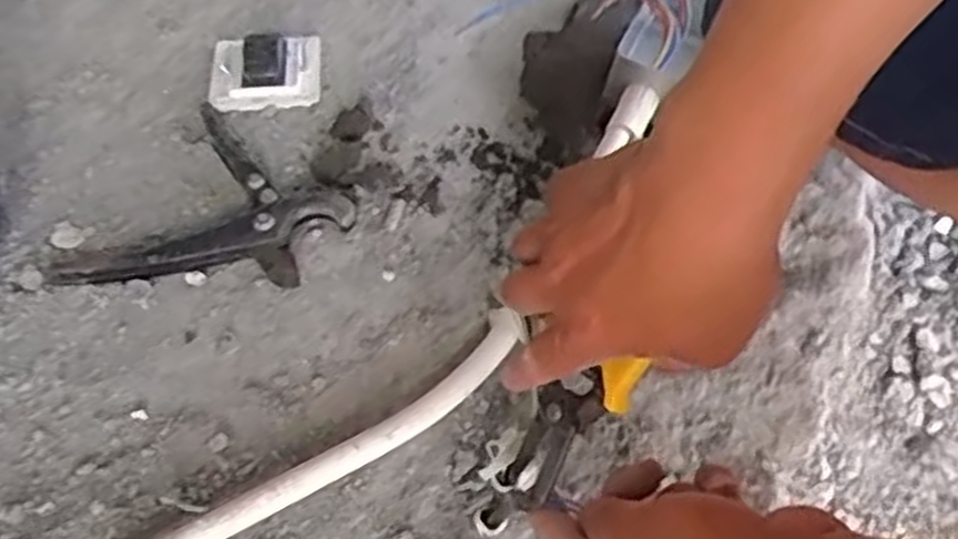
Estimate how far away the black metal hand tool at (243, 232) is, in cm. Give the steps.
Edges: (46, 280), (355, 205)
True span across the line of sight ≈ 20.8 cm
Span in pixels = √((355 - 46)² + (280 - 205)²) = 318 px
Focal length ≈ 880 px
Distance from the camera = focal length × true span / span in pixels = 880 × 20.8 / 318 = 57.6 cm
